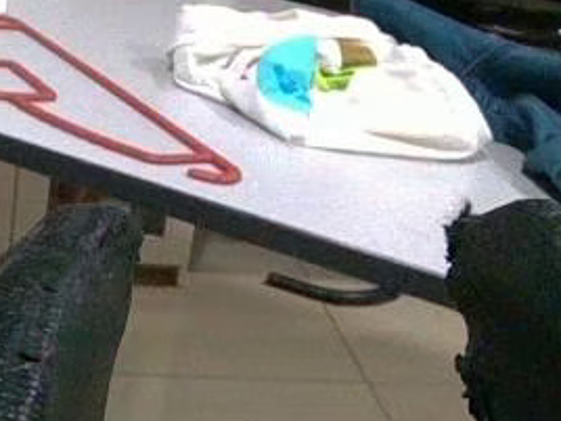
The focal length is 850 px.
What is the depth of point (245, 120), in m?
0.591
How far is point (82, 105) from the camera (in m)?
0.556
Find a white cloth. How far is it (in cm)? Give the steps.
Pixel: (405, 105)
Edge pixels: (171, 59), (474, 101)
Size in pixels = √((474 − 171)² + (101 − 59)²) = 306 px
Real size ≈ 22.6 cm
Depth = focal length × real size / size in pixels = 850 × 22.6 / 306 = 62.8 cm
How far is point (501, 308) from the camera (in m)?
0.089
